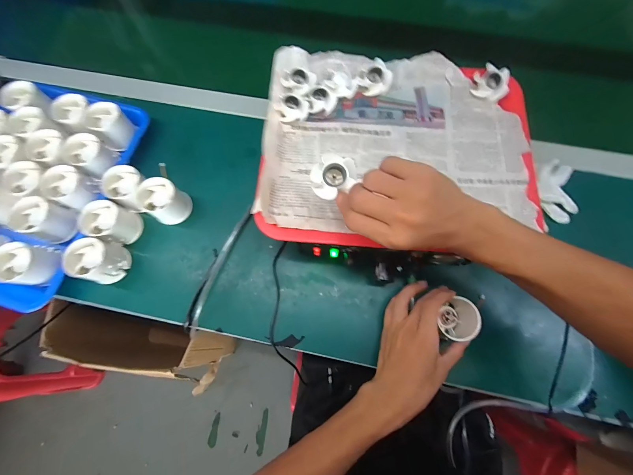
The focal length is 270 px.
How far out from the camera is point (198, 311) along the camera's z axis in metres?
0.36

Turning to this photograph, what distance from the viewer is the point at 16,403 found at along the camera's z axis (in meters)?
1.00

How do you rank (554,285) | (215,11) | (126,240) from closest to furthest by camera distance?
1. (554,285)
2. (126,240)
3. (215,11)

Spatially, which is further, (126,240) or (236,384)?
(236,384)

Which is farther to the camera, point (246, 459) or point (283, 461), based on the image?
point (246, 459)

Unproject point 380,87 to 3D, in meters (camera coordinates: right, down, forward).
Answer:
(0.087, -0.204, 0.371)

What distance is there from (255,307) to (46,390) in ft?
3.34

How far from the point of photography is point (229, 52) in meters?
1.02

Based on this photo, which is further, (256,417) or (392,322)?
(256,417)

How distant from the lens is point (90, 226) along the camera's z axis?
0.38 metres

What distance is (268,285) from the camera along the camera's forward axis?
1.281ft

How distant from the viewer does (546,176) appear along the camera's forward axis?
414 millimetres

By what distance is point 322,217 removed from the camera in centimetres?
33.0

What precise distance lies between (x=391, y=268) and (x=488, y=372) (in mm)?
228

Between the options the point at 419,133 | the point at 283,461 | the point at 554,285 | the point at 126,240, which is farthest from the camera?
the point at 126,240

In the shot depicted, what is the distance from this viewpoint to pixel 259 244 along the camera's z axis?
1.324ft

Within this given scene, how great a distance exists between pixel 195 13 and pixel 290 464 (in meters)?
1.21

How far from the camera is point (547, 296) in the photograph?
0.24 m

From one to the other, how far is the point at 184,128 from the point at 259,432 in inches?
39.88

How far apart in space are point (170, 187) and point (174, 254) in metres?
0.10

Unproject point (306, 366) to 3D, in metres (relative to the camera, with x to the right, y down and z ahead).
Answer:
(-0.019, 0.249, 0.524)

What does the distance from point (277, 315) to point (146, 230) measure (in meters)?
0.24

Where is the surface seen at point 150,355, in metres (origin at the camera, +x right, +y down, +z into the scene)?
(-0.496, 0.354, 0.816)
